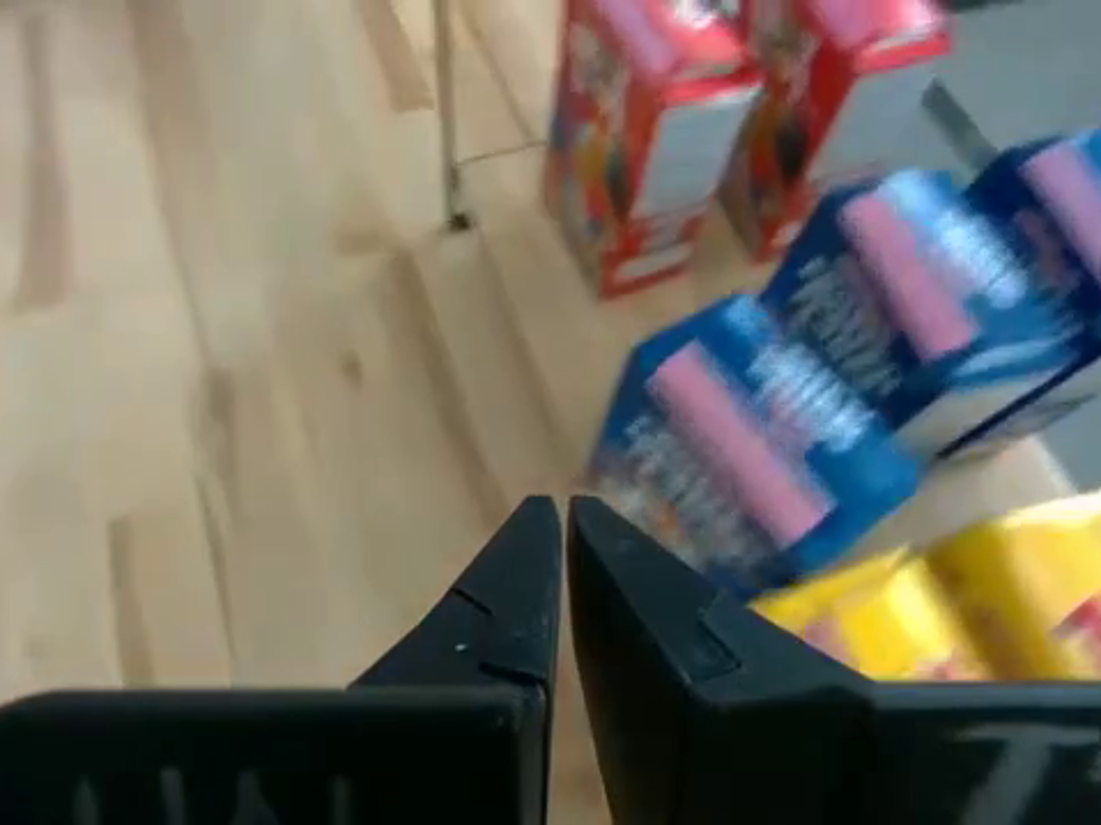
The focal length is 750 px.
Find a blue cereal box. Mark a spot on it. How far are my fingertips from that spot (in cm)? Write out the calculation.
Where the fingertips would meet: pixel (579, 536), depth ≈ 10.9 cm
Blue cereal box: pixel (906, 295), depth ≈ 20.7 cm
Forward = object depth - fingertip depth = 20.7 - 10.9 = 9.8 cm
Right of the fingertips ≈ 10.1 cm
Down from the fingertips ≈ -5.0 cm
Distance = √(forward² + right² + down²) = √(9.8² + 10.1² + (-5.0)²) = 14.9 cm
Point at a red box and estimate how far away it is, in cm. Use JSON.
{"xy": [844, 49], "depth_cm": 25.5}
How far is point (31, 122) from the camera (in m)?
0.442
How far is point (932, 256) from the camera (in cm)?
20.9
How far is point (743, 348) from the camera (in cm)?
19.4
